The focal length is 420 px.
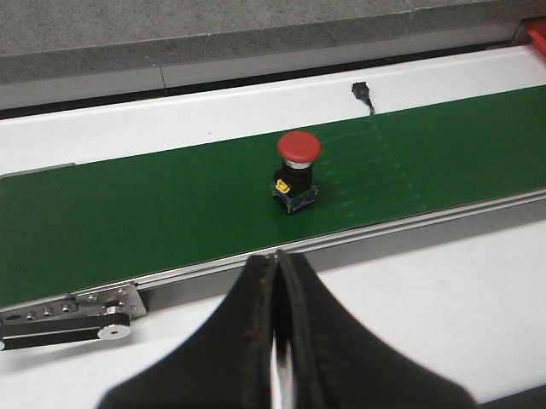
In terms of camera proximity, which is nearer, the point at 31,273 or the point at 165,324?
the point at 31,273

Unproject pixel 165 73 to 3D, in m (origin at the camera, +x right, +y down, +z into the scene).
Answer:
(-0.154, -0.160, 0.601)

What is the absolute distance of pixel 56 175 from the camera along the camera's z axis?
43.4 cm

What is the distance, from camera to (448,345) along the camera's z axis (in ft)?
1.302

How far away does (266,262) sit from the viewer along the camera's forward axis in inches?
4.18

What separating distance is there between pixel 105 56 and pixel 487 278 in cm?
52.8

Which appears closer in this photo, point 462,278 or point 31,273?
point 31,273

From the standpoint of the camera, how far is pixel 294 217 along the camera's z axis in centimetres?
40.3

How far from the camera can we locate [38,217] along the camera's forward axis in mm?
402

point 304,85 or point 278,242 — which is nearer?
point 278,242

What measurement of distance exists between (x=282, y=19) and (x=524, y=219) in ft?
1.312

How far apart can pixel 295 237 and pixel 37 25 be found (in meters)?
0.459

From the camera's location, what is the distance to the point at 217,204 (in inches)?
16.29

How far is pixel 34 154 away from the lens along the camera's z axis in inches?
21.42

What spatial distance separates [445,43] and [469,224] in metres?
0.345

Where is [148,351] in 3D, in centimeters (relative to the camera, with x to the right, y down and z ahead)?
(-11.7, 15.4, 39.0)

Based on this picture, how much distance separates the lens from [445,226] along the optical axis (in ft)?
1.582
